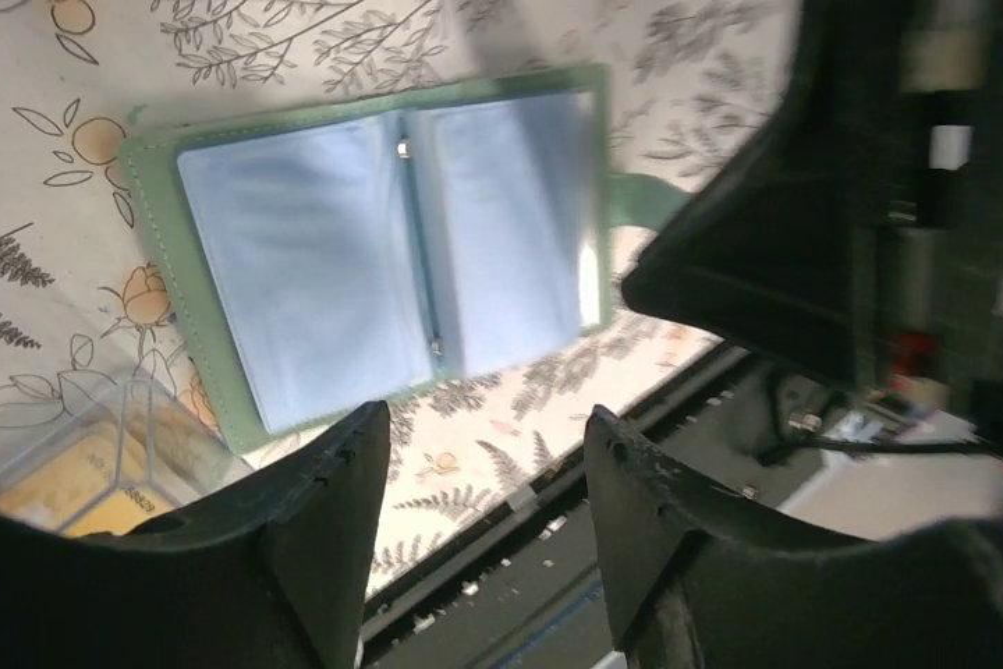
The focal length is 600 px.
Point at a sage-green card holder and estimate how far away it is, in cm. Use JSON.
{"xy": [376, 230], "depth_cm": 20.1}
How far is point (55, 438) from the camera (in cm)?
17.8
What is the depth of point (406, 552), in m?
0.257
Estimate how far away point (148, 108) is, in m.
0.160
